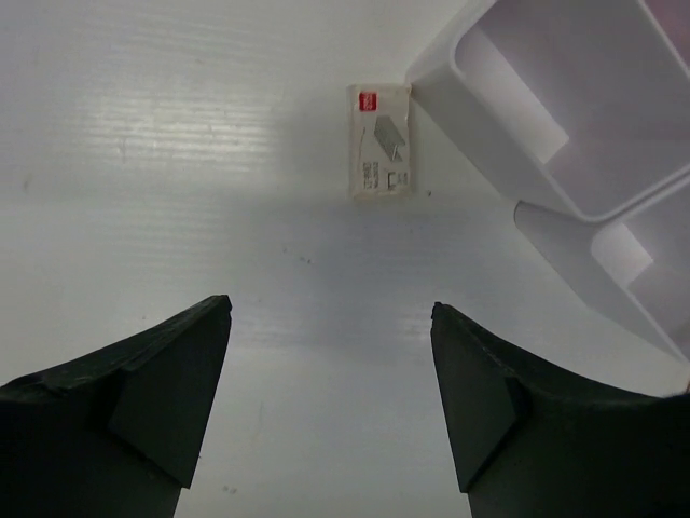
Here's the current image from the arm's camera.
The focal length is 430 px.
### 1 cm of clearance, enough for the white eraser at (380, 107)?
No.

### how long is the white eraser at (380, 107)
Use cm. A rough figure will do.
5 cm.

